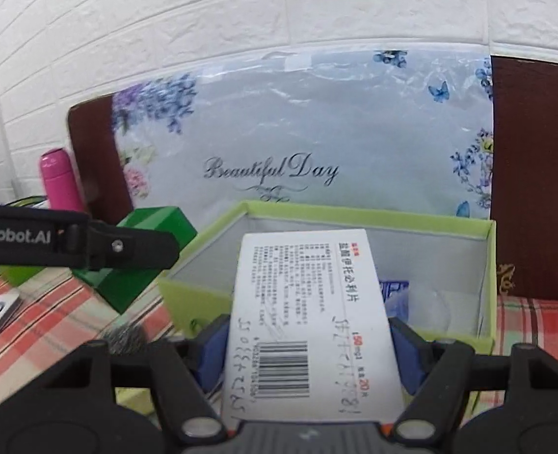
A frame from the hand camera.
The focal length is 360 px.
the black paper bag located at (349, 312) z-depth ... no black paper bag in this image
Distance (pixel (391, 82), pixel (511, 26)) ... 13.4 cm
nearer to lens (pixel (481, 57) / pixel (279, 130)) ... pixel (481, 57)
pixel of the white medicine box ... (307, 324)
